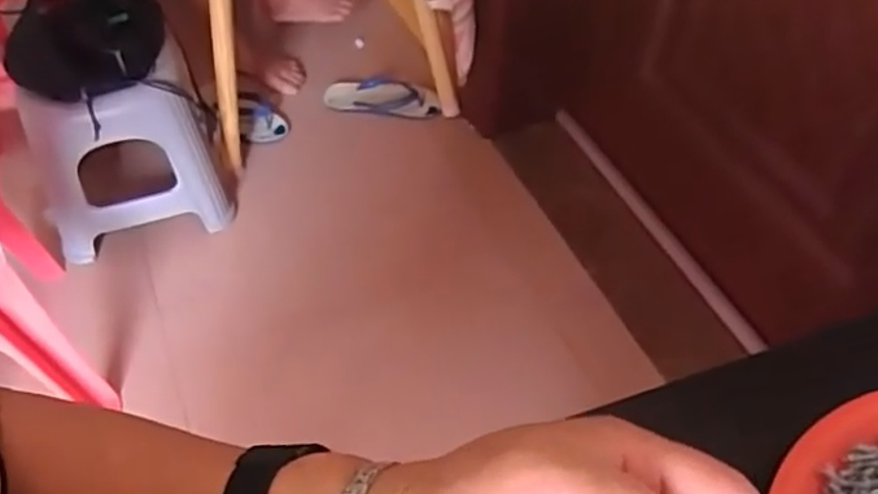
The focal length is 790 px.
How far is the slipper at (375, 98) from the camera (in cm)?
167.5
